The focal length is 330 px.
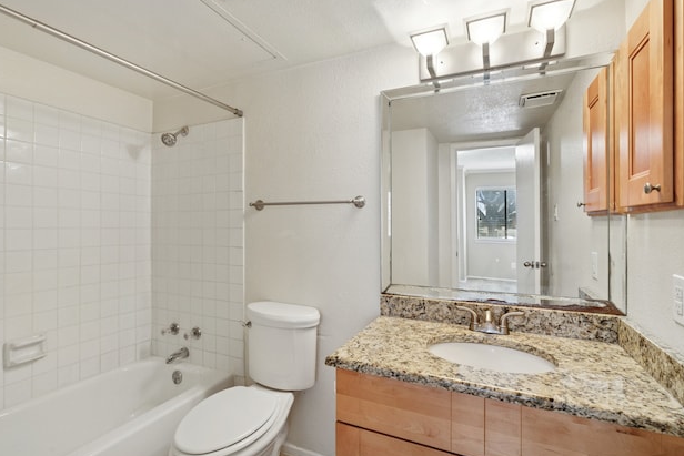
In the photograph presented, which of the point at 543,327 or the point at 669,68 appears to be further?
the point at 543,327

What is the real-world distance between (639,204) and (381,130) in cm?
103

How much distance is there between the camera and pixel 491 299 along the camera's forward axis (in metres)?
1.47

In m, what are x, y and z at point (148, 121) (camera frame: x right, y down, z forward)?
(-1.40, -0.77, 2.38)

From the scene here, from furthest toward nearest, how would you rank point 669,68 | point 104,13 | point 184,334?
point 184,334, point 104,13, point 669,68

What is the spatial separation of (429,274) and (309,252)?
64cm

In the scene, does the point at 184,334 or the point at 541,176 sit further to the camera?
the point at 184,334

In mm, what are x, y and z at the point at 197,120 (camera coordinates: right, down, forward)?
(-970, -721, 2214)

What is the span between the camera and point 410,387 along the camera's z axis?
3.33ft

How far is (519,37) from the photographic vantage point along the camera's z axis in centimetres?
137

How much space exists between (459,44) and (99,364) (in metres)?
2.71

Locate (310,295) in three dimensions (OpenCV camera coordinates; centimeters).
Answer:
(-17, 37, 181)

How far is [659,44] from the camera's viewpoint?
87cm

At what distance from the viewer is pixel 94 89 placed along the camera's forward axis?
206 cm

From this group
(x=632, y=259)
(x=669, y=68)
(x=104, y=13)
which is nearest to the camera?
(x=669, y=68)

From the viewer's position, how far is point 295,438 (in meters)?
1.86

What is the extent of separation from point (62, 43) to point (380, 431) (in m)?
2.25

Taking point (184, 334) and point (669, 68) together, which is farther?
point (184, 334)

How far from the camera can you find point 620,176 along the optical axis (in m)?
1.14

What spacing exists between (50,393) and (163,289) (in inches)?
30.9

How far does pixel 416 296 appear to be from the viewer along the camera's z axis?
1567 millimetres

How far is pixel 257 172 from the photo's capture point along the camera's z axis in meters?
1.97

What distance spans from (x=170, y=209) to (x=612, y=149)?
8.05 ft
